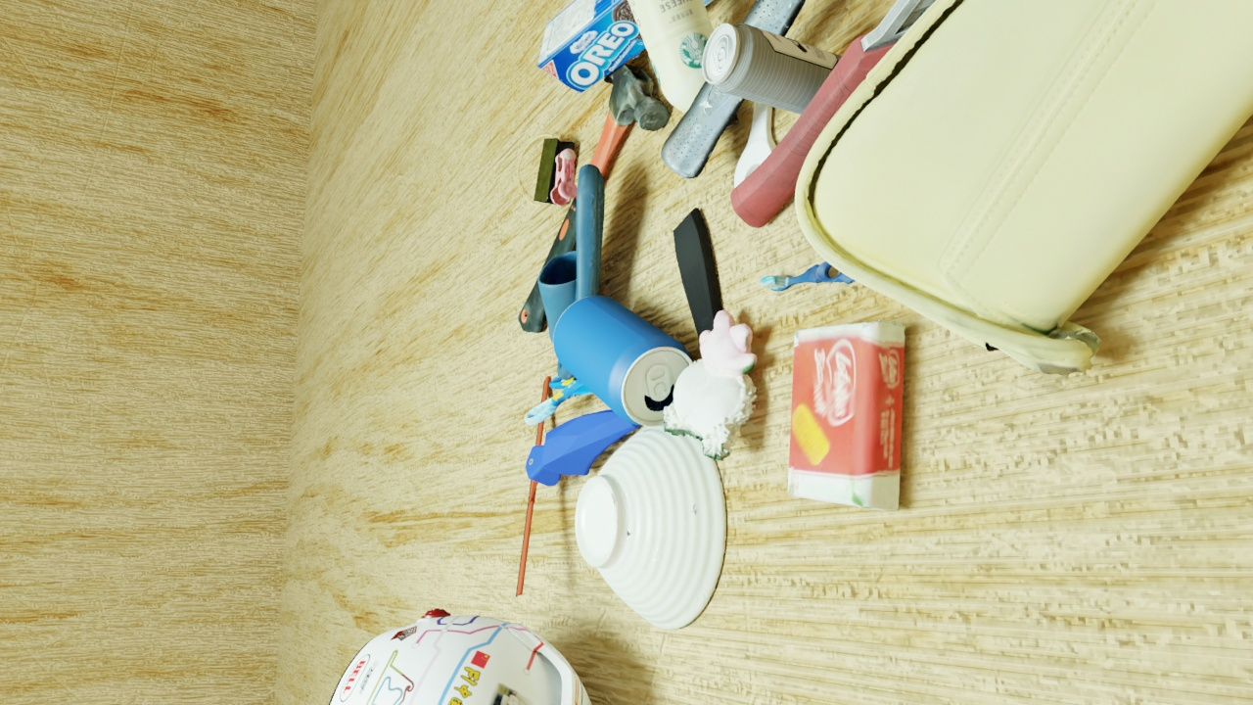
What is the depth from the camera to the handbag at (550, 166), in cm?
106.9
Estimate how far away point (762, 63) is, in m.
0.573
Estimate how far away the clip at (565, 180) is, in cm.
93.2
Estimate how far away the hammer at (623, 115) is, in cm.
95.3
